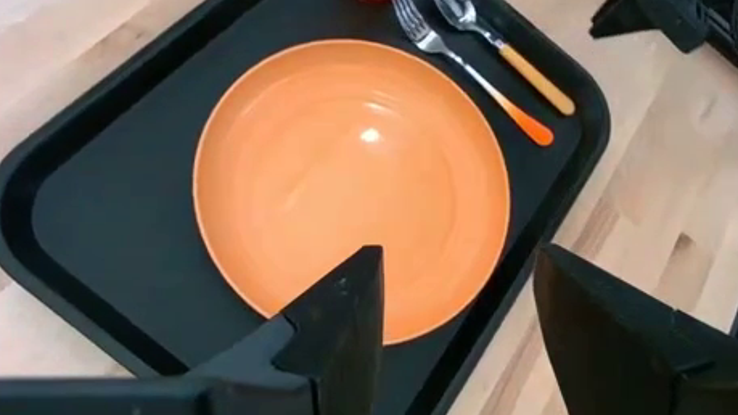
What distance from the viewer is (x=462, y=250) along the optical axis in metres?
0.428

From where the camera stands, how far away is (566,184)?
1.544ft

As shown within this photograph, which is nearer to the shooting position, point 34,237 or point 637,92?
point 34,237

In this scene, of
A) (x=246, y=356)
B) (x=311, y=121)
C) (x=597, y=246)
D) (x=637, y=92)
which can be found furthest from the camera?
(x=637, y=92)

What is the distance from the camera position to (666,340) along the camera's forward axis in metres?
0.063

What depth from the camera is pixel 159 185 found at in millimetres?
407

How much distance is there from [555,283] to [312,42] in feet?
1.223

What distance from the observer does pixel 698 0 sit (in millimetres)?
334

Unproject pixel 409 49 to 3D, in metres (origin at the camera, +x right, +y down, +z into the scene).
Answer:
(0.039, -0.150, 0.485)

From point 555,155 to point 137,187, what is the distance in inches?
14.37

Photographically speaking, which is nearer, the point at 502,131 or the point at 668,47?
the point at 502,131

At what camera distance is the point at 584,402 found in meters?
0.082

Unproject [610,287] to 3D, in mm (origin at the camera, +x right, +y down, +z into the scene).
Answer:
(38, 13, 79)

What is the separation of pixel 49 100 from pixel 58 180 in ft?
0.212

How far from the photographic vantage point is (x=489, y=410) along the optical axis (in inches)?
16.43

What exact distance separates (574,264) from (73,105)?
39.6 centimetres

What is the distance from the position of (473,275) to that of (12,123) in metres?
0.361

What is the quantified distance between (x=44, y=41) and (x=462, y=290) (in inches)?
14.82

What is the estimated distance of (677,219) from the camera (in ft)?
1.659

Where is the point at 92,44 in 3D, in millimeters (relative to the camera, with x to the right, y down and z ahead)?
(-217, -129, 424)

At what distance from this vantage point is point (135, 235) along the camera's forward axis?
0.395 m

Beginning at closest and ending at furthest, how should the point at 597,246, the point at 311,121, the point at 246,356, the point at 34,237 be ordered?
1. the point at 246,356
2. the point at 34,237
3. the point at 311,121
4. the point at 597,246
